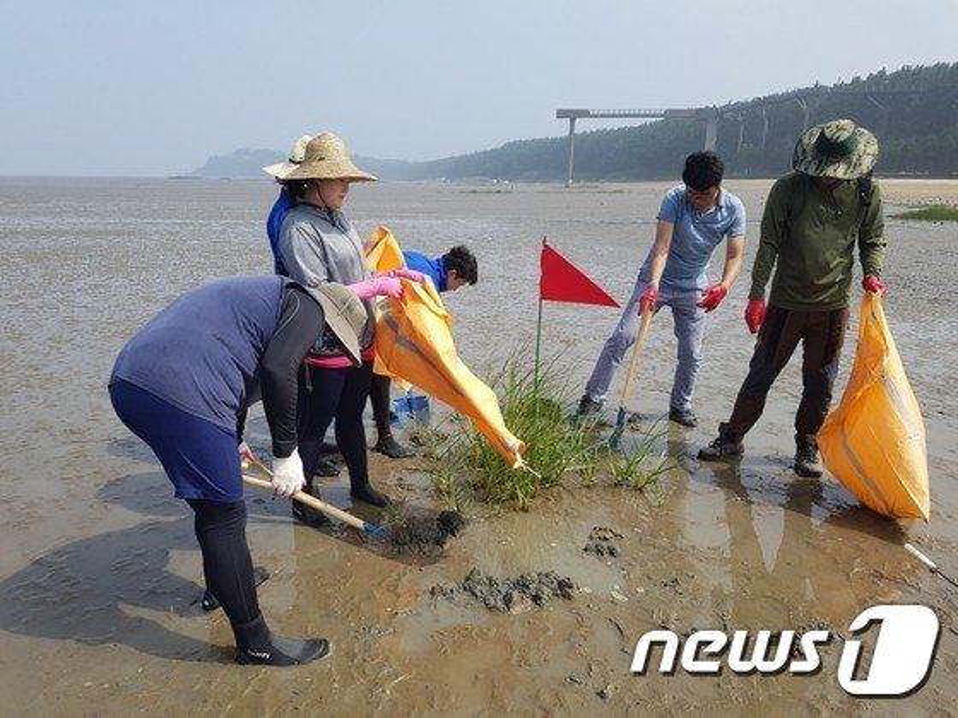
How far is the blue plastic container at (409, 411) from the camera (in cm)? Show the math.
Endpoints: (391, 410), (430, 409)
Actual size ≈ 29.2 cm
Apparent size = √((430 - 391)² + (410 - 409)²) = 39 px
Focal length ≈ 700 px
Distance = focal length · actual size / apparent size = 700 · 29.2 / 39 = 524.1 cm
